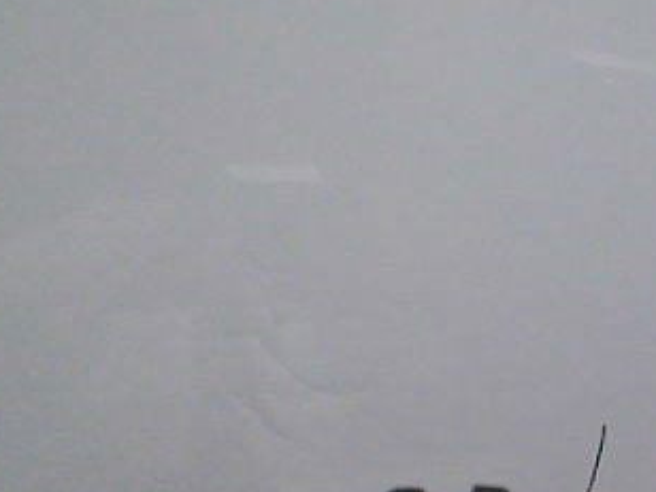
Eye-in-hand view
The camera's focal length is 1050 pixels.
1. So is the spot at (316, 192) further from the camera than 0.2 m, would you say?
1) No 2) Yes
2) Yes
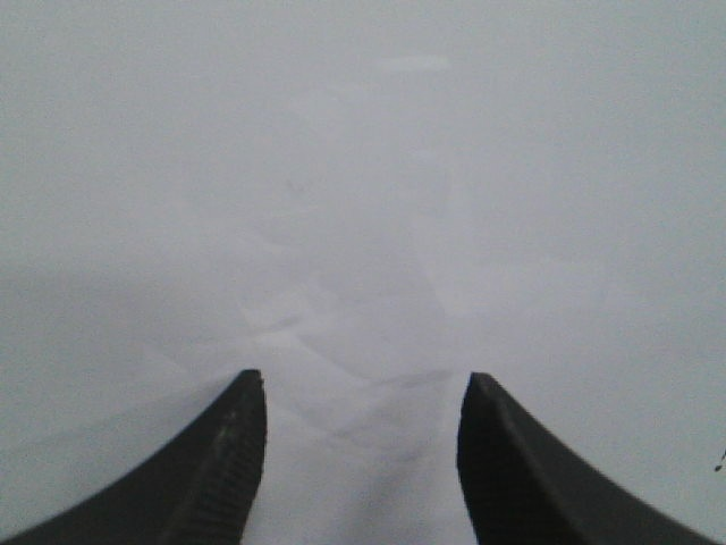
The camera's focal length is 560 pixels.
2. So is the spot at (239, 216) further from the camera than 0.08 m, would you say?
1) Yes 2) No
1) Yes
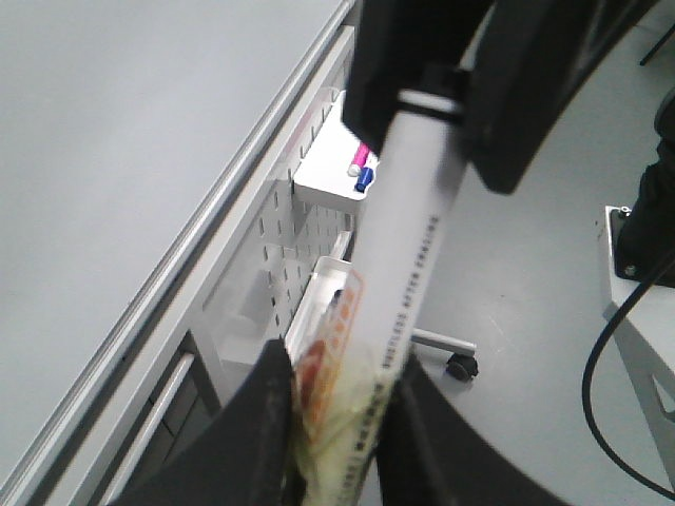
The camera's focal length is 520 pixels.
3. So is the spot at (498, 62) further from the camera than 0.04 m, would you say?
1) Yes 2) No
1) Yes
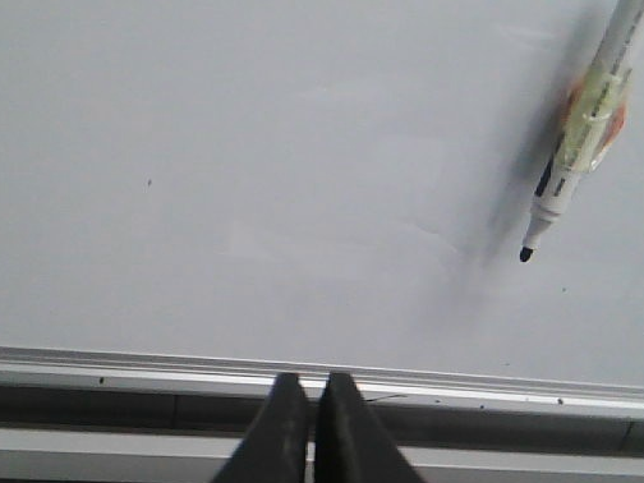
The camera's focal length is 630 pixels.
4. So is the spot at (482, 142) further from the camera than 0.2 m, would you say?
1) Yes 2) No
1) Yes
